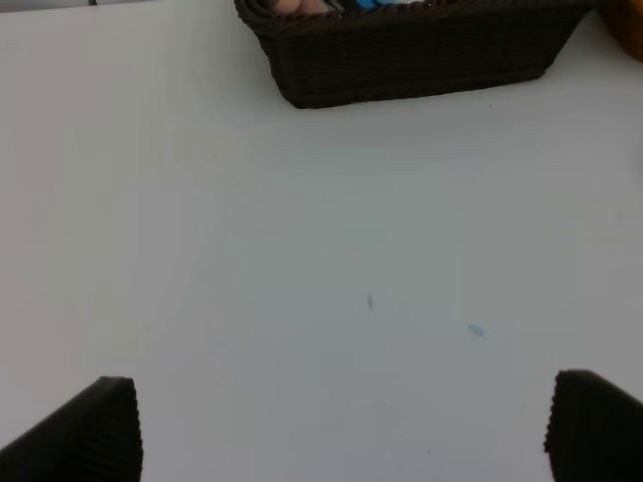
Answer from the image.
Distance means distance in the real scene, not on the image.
The straight-line distance between point (131,187) and point (496,424) is 293mm.
Measured in 3D, the distance from point (482,374) to point (450,435) is 43mm.
From the viewpoint, point (131,187) is farther than point (482,374) by approximately 83mm.
From the lens, point (35,327) is about 379mm away.
The range from the camera to point (450,435) is 339mm.
Point (570,253) sits 408mm from the camera.
Of point (32,285) and point (496,424), the one with the larger depth is point (32,285).
